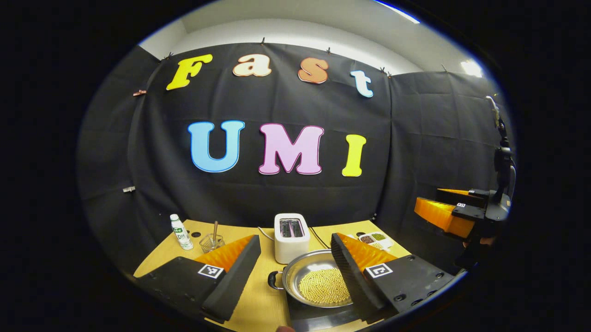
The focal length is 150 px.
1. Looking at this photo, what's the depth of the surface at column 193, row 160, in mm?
697 mm
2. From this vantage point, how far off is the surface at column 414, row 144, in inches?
30.6 in
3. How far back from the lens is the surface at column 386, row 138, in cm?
93.0 cm
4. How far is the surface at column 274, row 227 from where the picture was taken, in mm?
510 mm
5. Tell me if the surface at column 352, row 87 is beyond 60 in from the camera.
No
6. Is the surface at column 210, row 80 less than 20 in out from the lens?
No
